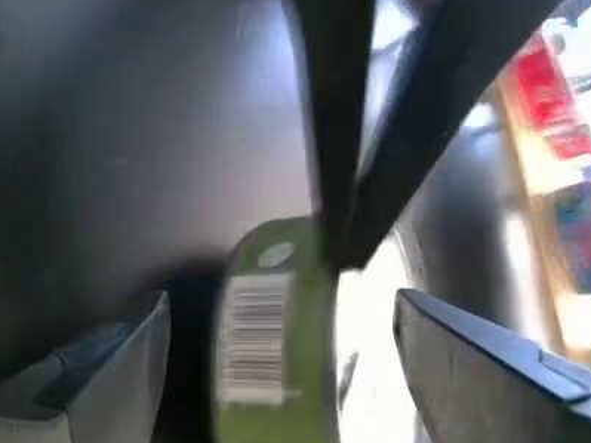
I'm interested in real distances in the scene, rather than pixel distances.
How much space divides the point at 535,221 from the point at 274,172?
0.761 ft

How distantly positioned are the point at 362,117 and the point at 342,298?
39 mm

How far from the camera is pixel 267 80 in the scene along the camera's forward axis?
0.191 m

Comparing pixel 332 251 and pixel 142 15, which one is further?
pixel 142 15

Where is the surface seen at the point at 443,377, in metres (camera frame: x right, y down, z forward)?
(0.026, 0.027, 0.087)

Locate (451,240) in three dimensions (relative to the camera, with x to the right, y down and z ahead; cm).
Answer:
(9.3, 1.2, 30.2)

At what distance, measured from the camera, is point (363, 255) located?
3.86 inches

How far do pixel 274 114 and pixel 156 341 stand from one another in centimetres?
11.9

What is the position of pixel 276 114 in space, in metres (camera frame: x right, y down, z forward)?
(-0.008, -0.042, 0.189)

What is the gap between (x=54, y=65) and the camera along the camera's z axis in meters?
0.114

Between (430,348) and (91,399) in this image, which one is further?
(430,348)

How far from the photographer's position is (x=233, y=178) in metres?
0.158

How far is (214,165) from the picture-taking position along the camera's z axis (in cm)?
15.1

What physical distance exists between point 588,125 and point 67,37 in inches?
17.19

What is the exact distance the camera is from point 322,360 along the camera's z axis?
0.318ft

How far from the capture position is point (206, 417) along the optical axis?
0.400 ft

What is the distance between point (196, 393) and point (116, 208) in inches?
2.05

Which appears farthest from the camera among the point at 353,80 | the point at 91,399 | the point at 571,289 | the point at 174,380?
the point at 571,289

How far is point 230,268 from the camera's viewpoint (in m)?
0.116

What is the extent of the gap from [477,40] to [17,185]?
3.65 inches

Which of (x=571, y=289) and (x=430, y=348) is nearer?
(x=430, y=348)

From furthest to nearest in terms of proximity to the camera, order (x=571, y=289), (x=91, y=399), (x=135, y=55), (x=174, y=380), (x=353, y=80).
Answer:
(x=571, y=289) → (x=135, y=55) → (x=174, y=380) → (x=353, y=80) → (x=91, y=399)

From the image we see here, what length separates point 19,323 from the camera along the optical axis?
91mm
